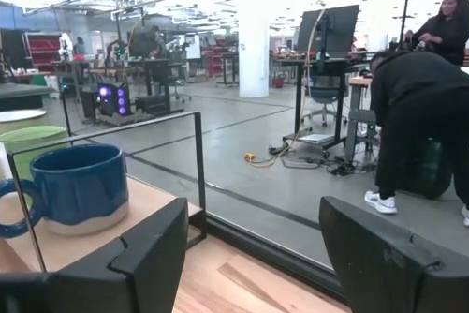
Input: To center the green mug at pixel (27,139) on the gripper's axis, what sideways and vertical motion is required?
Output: It's 27.3 cm to the left and 6.5 cm down.
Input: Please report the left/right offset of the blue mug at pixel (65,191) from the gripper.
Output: My estimate is 18.9 cm to the left.
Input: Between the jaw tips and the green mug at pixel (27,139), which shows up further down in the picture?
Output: In the picture, the jaw tips appear further down.
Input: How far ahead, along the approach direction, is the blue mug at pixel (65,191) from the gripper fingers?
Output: 20.5 cm more.
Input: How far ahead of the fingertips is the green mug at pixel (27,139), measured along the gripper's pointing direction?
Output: Estimated 28.5 cm.
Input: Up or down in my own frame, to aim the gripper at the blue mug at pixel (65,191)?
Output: In the gripper's frame, the vertical direction toward the blue mug at pixel (65,191) is down.
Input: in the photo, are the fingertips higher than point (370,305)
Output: Yes.
